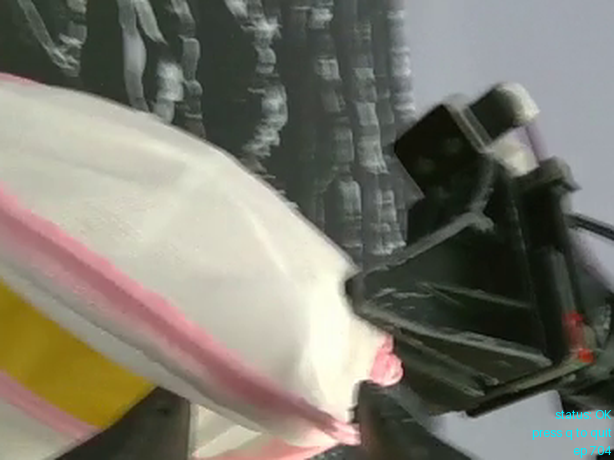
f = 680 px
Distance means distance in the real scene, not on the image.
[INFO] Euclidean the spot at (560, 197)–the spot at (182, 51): 216 mm
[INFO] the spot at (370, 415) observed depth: 116 mm
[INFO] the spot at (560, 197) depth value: 289 mm
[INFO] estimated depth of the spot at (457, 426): 820 mm
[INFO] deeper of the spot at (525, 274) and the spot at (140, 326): the spot at (525, 274)
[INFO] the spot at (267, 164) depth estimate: 454 mm
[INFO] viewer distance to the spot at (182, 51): 384 mm
